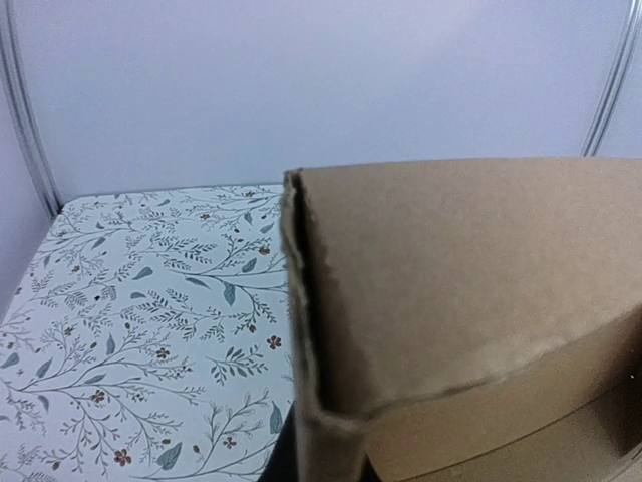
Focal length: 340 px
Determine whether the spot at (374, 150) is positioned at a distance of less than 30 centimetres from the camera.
no

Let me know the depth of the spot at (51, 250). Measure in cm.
44.1 centimetres

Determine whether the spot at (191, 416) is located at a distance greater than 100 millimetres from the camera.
yes

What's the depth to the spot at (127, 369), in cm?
32.0 centimetres

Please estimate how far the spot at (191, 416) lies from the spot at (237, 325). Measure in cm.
12.0 centimetres

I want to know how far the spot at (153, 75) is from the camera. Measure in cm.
45.4 centimetres

